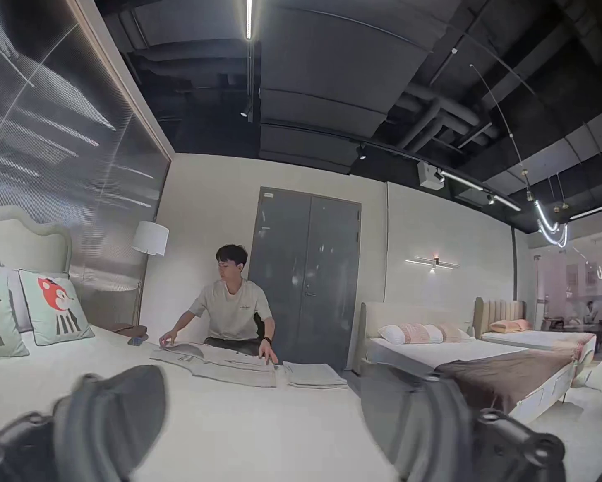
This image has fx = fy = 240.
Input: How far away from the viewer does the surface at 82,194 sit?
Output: The surface at 82,194 has a depth from the camera of 131.5 cm.
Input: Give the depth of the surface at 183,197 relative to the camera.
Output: From the viewpoint of this photo, the surface at 183,197 is 292.7 cm away.
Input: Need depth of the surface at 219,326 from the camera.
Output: The depth of the surface at 219,326 is 151.4 cm.
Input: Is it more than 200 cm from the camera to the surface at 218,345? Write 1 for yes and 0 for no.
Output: 0
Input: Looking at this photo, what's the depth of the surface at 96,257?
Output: The estimated depth of the surface at 96,257 from the camera is 158.1 cm.
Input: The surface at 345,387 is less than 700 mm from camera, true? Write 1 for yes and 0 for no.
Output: 0
